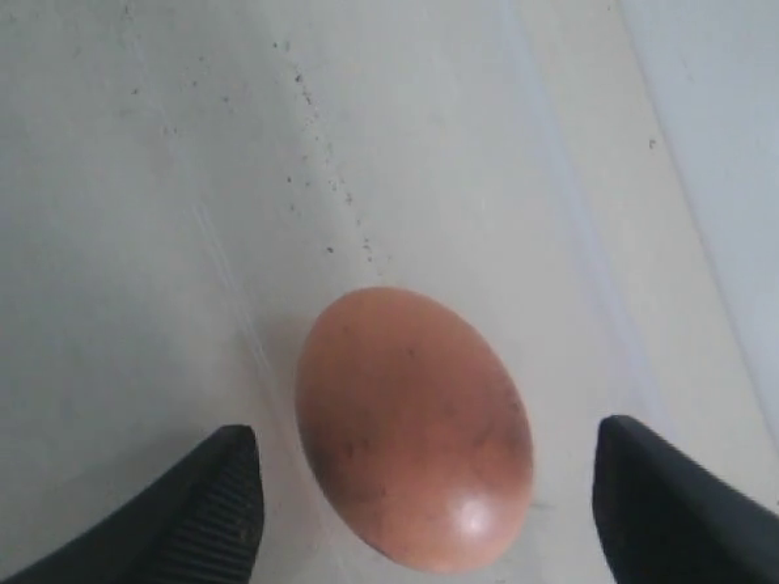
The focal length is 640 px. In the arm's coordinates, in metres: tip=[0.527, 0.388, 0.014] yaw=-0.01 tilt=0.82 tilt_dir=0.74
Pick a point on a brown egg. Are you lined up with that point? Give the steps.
Brown egg: pixel (414, 426)
Going straight down, the gripper lands at: (315, 456)
Gap right in the image ≈ -0.012 m (as if seen from straight overhead; perspective puts the point's pixel right of the landing spot)
Gap up in the image ≈ 0.010 m
Image right, in the arm's axes = (cos(yaw), sin(yaw)) = (cos(-0.01), sin(-0.01)) = (1.000, -0.010)
Image up, in the arm's axes = (-sin(yaw), cos(yaw)) = (0.010, 1.000)
Move = gap right · image right + gap up · image up = -0.012 · (1.000, -0.010) + 0.010 · (0.010, 1.000) = (-0.012, 0.010) m
New position = tip + move = (0.527, 0.388) + (-0.012, 0.010) = (0.515, 0.398) m
Distance to move = √((-0.012)² + 0.010²) = 0.016 m
Lined up (within 0.02 m)? 0.016 < 0.02, so yes
